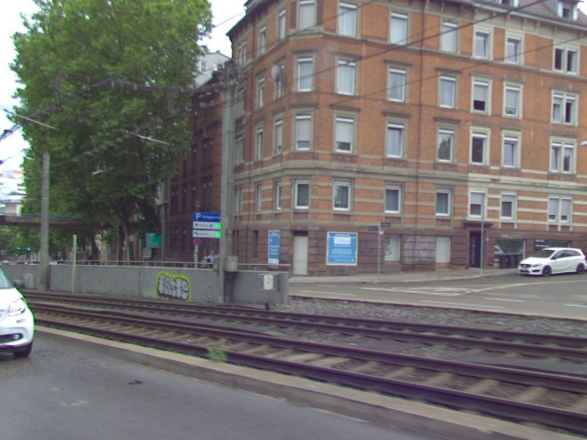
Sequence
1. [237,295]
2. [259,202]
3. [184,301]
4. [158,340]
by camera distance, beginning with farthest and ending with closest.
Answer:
[259,202]
[184,301]
[237,295]
[158,340]

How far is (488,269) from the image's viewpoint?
117 feet

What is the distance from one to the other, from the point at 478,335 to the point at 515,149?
29045 millimetres

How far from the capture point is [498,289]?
25379 millimetres

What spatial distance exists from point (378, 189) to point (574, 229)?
592 inches

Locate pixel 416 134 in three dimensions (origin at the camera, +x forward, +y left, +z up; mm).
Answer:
(34855, -7622, 5123)

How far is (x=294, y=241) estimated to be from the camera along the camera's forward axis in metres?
33.9

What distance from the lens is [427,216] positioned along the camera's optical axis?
3471cm

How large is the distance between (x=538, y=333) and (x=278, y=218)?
2526cm

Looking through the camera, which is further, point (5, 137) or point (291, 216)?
point (291, 216)

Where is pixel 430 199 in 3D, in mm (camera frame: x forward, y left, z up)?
(34853, -8507, 1254)

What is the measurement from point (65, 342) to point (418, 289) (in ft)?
58.8

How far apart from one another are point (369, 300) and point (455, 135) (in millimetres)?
19463

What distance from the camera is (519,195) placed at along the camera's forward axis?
119ft

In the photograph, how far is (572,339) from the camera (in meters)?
9.32

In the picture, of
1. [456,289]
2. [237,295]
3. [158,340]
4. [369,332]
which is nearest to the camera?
[369,332]

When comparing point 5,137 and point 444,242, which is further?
point 444,242

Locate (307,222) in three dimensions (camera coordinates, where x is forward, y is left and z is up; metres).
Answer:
(33.30, -0.91, -0.12)

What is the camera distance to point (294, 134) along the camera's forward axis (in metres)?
33.9

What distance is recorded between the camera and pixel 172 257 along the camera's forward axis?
60335 mm

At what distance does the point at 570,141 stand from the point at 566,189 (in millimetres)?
3342

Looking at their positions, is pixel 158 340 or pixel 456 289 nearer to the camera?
pixel 158 340

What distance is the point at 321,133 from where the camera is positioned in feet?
109
